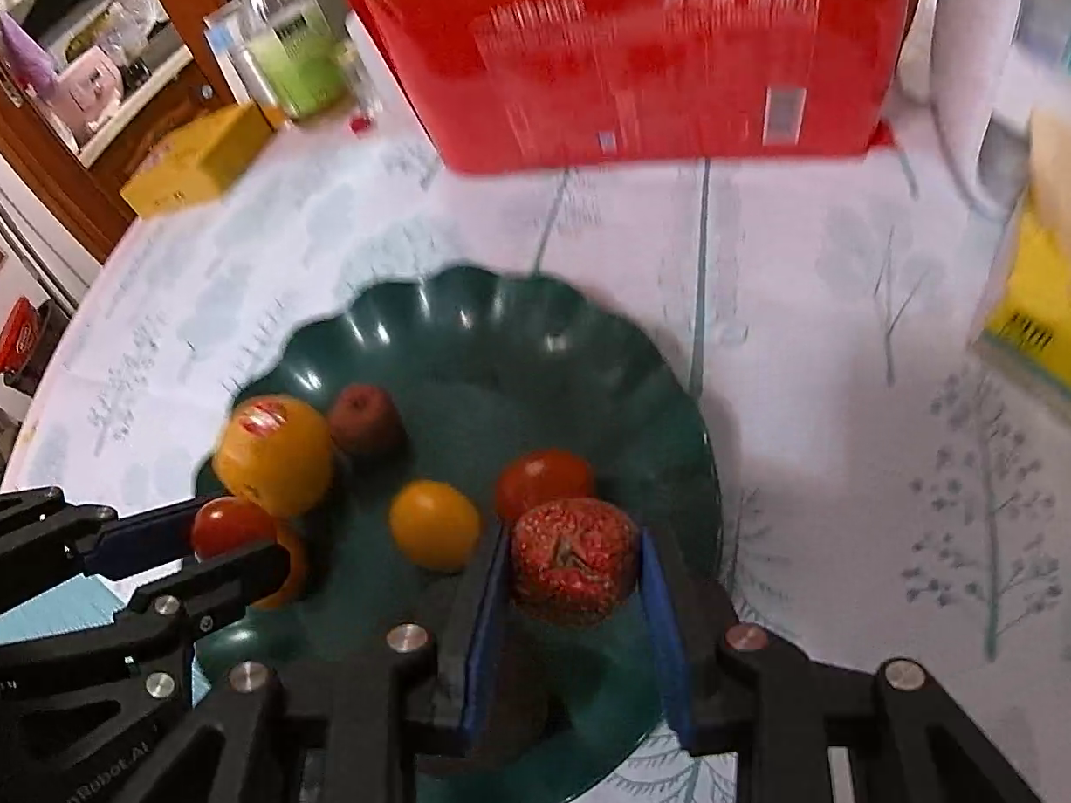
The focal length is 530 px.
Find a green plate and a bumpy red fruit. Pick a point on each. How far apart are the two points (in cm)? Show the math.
Green plate: pixel (496, 369), depth ~ 23.5 cm
Bumpy red fruit: pixel (573, 551), depth ~ 10.9 cm
Offset in the image plane ~ 5.6 cm
Depth offset = 23.5 - 10.9 = 12.6 cm
Straight-line distance = sqrt(offset in the image plane**2 + depth offset**2) = sqrt(5.6**2 + 12.6**2) = 13.8 cm
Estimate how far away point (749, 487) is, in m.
0.199
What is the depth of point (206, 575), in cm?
11.4
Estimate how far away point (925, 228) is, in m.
0.241
